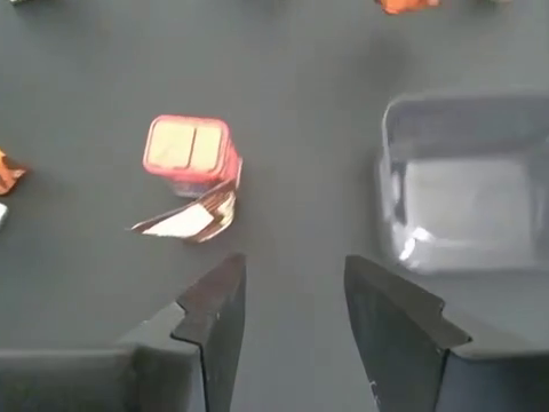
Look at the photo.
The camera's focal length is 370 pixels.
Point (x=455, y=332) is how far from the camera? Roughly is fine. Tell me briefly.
Roughly 0.07 m from the viewpoint.
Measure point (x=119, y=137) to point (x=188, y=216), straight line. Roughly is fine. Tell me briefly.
About 0.18 m apart.
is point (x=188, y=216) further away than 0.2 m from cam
Yes
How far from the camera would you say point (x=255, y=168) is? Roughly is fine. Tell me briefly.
Point (x=255, y=168) sits about 0.38 m away.
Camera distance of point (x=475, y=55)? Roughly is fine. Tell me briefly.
Point (x=475, y=55) sits about 0.39 m away.
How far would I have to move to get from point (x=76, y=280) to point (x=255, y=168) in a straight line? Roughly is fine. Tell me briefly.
The distance is about 0.21 m.
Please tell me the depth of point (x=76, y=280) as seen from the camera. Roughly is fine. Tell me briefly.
0.36 m, roughly.
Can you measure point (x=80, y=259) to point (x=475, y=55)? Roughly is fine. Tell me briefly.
Around 0.46 m.
